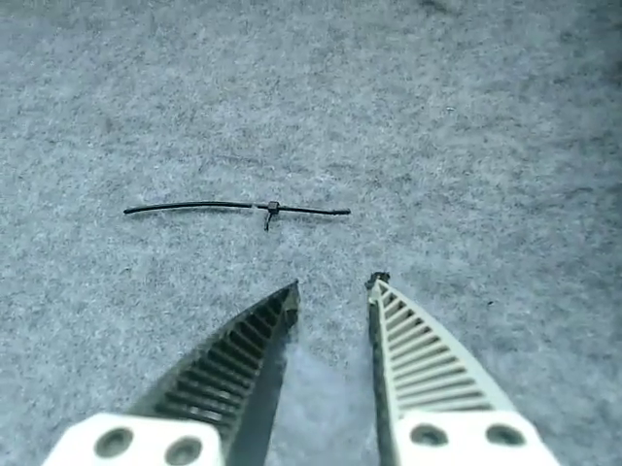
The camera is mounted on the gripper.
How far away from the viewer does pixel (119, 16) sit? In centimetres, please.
27.7 centimetres
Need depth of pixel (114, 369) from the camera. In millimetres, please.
188 millimetres
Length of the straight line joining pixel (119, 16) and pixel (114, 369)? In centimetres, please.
21.7 centimetres
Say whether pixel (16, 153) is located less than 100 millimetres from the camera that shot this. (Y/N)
N
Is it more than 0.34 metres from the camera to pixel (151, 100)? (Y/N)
N
